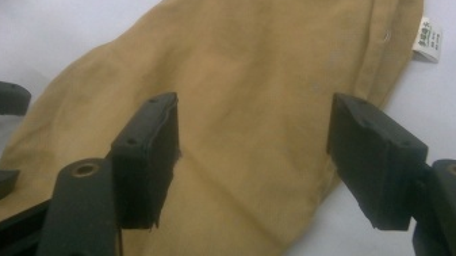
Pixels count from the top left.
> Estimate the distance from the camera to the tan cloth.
The tan cloth is at a depth of 18.9 centimeters.
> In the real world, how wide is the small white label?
The small white label is roughly 1.5 centimeters across.
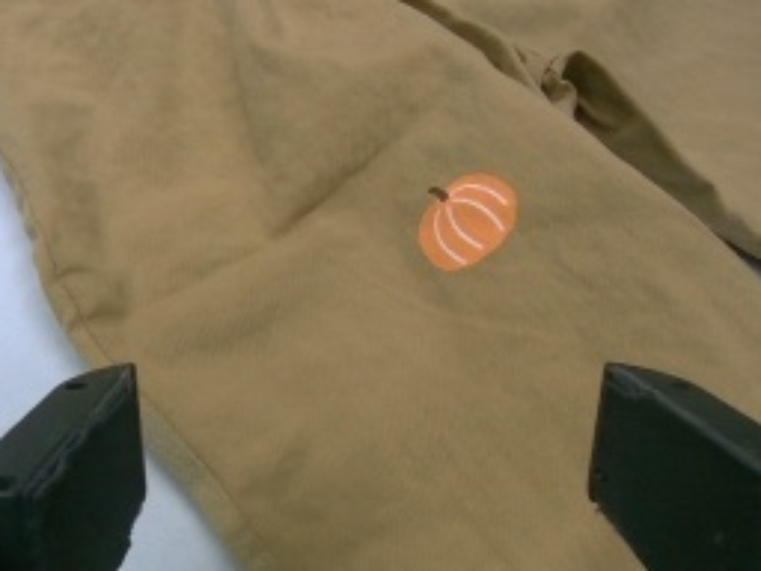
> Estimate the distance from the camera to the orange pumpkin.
The orange pumpkin is at a depth of 18.5 centimeters.
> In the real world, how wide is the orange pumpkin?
The orange pumpkin is roughly 2.6 centimeters across.
